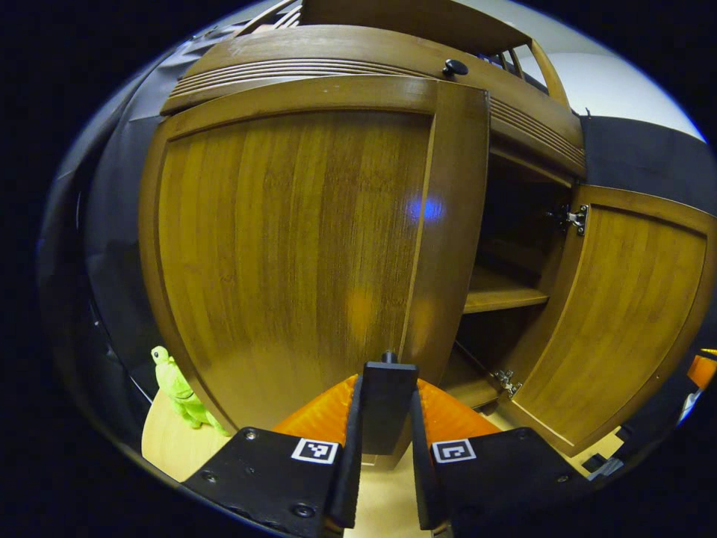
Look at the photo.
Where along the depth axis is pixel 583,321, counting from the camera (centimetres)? 21.4 cm
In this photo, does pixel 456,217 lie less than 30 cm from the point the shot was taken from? Yes
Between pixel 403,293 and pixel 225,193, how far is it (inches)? 5.0 in
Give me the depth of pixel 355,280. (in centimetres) 14.6 cm
